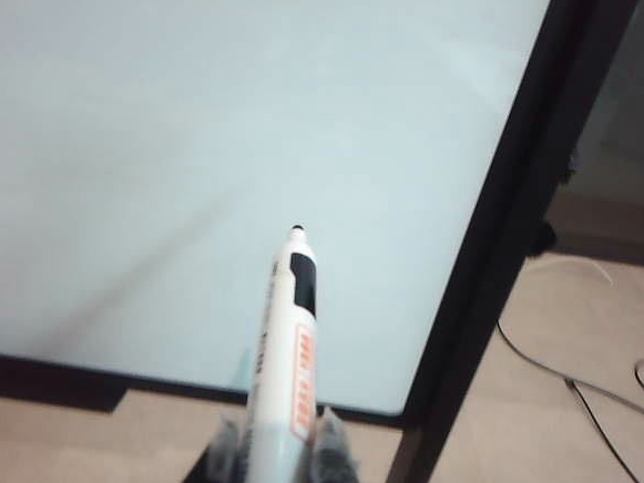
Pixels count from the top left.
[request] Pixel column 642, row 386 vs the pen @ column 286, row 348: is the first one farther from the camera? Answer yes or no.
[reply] Yes.
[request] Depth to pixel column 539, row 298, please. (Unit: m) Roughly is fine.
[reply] 2.01 m.
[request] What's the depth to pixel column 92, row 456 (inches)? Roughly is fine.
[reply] 44 in.
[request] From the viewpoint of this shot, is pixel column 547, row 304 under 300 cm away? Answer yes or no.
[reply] Yes.
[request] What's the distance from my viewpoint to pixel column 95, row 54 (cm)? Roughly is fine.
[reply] 29 cm.
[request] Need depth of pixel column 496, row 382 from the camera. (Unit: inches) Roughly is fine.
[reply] 60 in.
